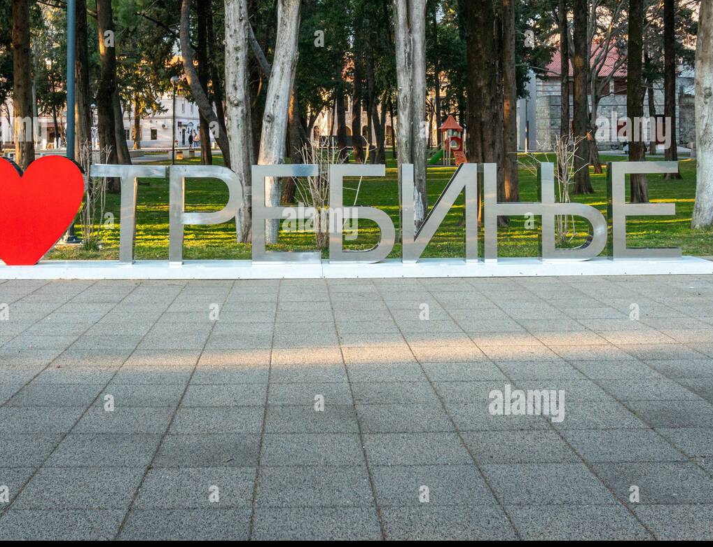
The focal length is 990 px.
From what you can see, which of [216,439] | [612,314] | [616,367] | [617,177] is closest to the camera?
[216,439]

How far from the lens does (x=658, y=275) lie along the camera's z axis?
13.0m

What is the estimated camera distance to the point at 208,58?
111 feet

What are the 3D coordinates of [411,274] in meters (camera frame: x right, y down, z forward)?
(0.72, 0.01, 13.01)

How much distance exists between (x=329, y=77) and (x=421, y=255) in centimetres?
2743

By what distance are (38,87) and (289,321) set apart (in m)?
55.2

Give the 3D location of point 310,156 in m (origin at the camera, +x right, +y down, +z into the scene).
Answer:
(-0.81, -2.08, 17.54)

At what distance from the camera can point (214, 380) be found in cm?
757

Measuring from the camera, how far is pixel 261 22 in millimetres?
33274

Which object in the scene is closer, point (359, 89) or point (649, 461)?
point (649, 461)

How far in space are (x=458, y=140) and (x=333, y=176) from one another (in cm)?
4066

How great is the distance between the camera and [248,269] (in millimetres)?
13075

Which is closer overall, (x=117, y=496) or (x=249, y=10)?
(x=117, y=496)

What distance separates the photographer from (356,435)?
6174 millimetres

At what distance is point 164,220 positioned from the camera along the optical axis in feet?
70.5

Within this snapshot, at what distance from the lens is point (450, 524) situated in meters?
4.70

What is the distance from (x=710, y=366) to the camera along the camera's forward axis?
799cm

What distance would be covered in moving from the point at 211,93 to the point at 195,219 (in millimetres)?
25475

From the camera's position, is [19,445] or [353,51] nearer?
[19,445]

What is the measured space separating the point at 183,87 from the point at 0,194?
106 feet

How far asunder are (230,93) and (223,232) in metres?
4.40

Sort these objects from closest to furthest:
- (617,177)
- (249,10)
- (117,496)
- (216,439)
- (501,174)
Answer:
1. (117,496)
2. (216,439)
3. (617,177)
4. (501,174)
5. (249,10)

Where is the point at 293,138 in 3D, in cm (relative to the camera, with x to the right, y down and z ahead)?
(-157, -339, 2472)
